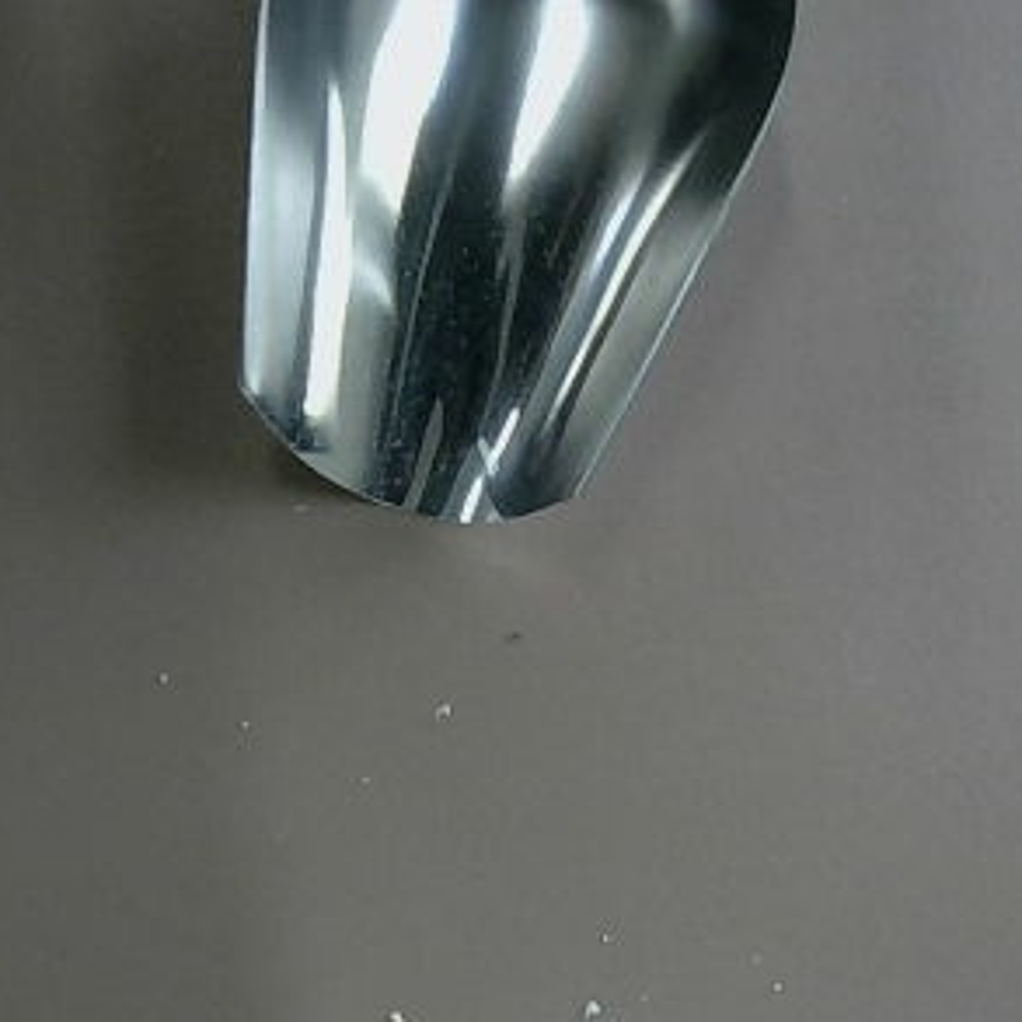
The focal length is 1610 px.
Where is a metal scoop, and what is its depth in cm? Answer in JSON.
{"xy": [514, 106], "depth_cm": 30.7}
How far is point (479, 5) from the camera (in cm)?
30.6
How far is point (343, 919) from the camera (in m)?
0.325
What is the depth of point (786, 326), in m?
0.334
